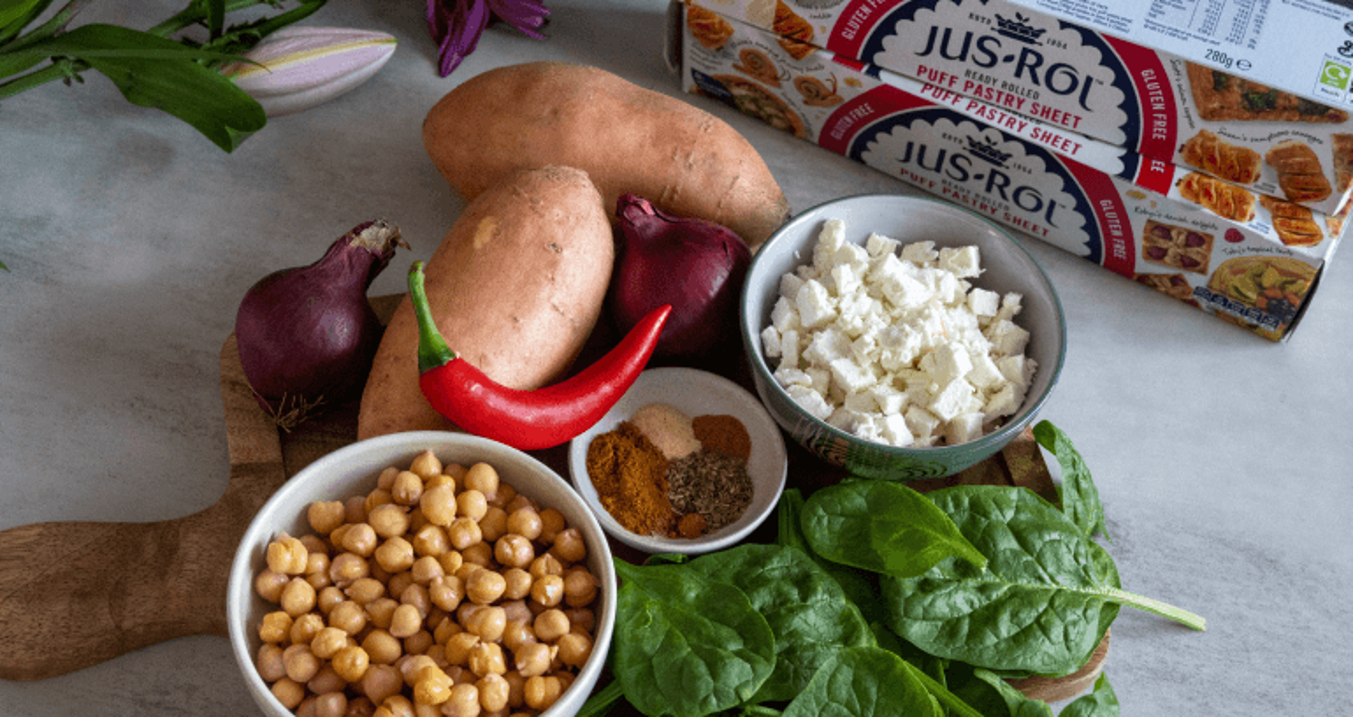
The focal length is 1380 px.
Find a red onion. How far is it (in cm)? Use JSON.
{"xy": [315, 325], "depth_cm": 49.1}
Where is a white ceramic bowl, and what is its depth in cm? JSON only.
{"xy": [905, 231], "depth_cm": 54.4}
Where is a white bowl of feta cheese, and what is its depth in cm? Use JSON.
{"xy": [898, 336], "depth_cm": 49.7}
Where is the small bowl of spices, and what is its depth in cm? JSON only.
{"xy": [680, 463], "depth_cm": 50.3}
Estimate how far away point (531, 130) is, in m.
0.546
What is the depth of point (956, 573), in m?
0.461
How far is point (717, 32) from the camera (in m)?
0.609
